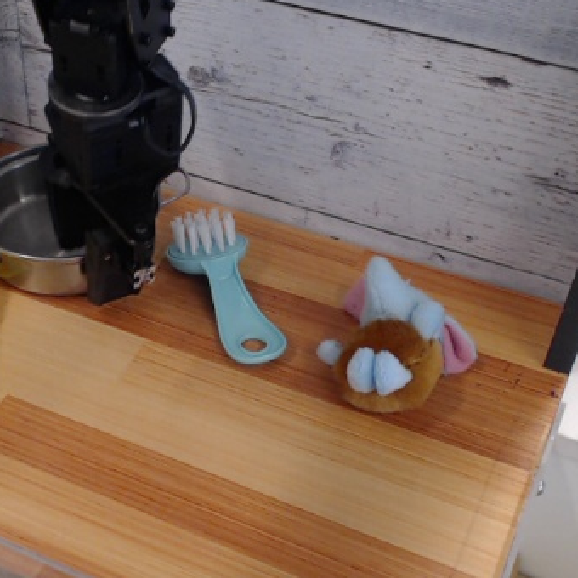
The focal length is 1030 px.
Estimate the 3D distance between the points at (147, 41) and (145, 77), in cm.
3.0
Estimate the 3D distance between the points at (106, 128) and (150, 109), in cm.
2.1
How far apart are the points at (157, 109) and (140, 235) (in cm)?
5.3
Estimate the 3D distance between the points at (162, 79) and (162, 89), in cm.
0.7
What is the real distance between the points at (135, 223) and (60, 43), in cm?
8.0
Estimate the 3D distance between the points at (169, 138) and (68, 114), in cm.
5.2
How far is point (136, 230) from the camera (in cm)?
43.9
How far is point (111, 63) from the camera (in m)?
0.40
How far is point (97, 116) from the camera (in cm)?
41.5
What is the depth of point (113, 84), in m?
0.41
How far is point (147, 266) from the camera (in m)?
0.45
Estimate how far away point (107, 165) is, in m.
0.45
